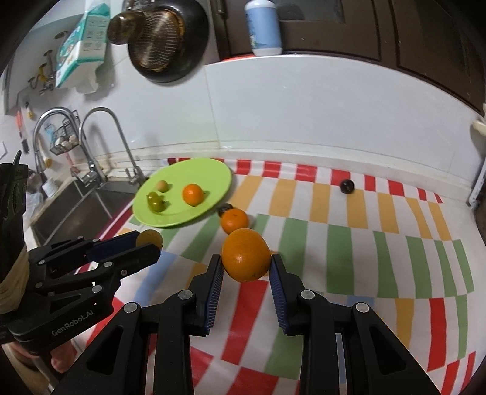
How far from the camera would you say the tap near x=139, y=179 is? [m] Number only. 0.447
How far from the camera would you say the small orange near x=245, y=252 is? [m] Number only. 0.104
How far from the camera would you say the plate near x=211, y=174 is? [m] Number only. 0.395
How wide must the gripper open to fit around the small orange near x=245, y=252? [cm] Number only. 2.9
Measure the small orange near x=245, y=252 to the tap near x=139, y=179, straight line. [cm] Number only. 46.1
